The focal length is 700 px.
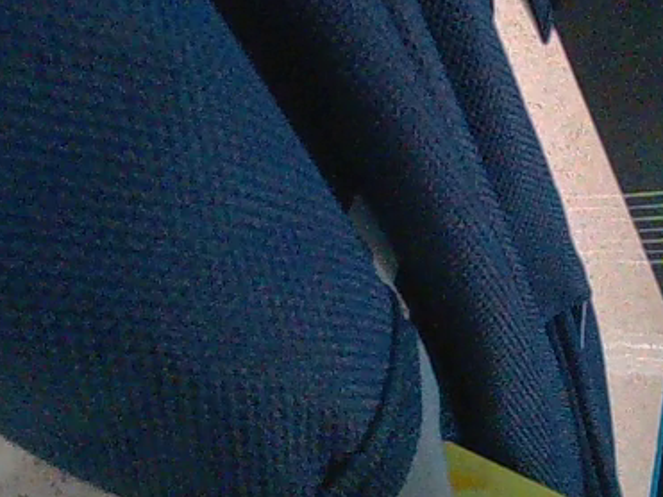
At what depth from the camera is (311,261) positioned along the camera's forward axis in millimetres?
53

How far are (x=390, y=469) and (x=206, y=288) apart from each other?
20 millimetres

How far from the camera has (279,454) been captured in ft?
0.168

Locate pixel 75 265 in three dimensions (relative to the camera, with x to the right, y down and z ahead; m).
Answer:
(-0.016, 0.001, 0.045)

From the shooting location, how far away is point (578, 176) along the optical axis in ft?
1.838

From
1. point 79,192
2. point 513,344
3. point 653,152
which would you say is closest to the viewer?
point 79,192

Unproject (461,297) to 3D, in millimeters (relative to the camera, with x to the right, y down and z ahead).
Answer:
(15, 6, 80)

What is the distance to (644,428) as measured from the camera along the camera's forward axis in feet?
2.304

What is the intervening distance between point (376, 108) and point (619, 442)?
650 millimetres

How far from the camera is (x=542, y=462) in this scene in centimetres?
8.9

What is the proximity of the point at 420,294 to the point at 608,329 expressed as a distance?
0.589 metres

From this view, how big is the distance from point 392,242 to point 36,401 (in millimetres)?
43

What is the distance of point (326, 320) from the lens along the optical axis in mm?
53

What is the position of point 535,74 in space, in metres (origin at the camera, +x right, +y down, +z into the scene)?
(0.149, -0.127, 0.493)

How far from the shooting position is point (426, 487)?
57 mm

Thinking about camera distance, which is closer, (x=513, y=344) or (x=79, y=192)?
(x=79, y=192)

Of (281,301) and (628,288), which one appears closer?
(281,301)

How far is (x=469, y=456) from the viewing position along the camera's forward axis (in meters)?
0.085

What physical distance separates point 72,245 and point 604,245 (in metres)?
0.623

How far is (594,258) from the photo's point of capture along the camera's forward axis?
58.8 cm

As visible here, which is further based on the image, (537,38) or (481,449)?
(537,38)

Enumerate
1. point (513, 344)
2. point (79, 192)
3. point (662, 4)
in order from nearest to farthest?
point (79, 192) < point (513, 344) < point (662, 4)
